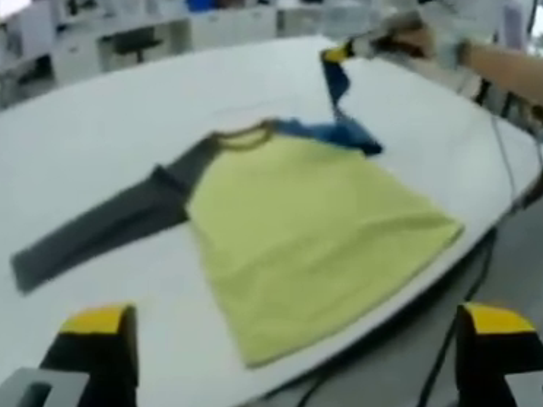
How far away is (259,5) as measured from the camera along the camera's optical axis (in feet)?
7.714

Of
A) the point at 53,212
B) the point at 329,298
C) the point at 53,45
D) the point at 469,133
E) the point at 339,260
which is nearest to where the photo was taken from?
the point at 329,298

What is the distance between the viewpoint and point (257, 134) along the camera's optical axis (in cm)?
62.4

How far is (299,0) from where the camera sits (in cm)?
262.9

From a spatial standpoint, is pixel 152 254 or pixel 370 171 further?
pixel 370 171

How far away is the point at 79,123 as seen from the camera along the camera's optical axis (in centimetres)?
69.4

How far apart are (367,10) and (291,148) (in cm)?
259.8

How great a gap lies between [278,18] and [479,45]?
2628mm

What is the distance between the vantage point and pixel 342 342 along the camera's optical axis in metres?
0.310

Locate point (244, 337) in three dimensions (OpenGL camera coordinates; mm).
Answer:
(-31, -145, -313)

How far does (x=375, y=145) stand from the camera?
58.9 centimetres

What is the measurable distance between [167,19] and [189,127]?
6.692 feet

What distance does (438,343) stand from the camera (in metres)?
0.301

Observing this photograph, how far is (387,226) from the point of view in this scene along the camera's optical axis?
42.9 centimetres

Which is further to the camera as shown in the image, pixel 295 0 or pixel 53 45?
pixel 295 0

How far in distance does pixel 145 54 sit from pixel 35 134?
2728mm

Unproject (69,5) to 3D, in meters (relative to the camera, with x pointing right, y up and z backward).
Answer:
(-3.969, 3.626, -4.039)

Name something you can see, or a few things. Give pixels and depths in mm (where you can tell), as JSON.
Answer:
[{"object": "blue sleeve", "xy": [340, 115]}, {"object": "white table", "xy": [35, 174], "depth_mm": 531}]
